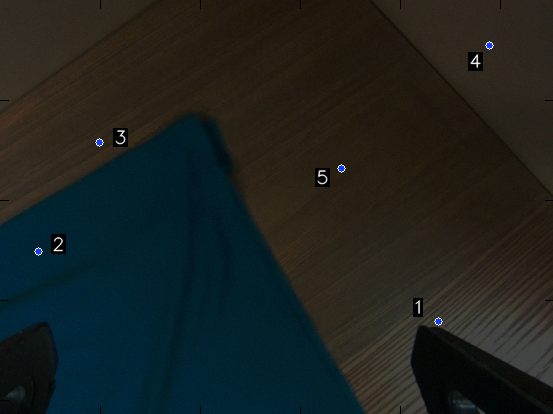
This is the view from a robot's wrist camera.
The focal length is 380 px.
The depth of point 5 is 0.466 meters.
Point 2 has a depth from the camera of 0.424 meters.
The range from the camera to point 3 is 0.450 meters.
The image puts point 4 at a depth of 0.414 meters.
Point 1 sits 0.444 meters from the camera.
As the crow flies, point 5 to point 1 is 0.208 meters.
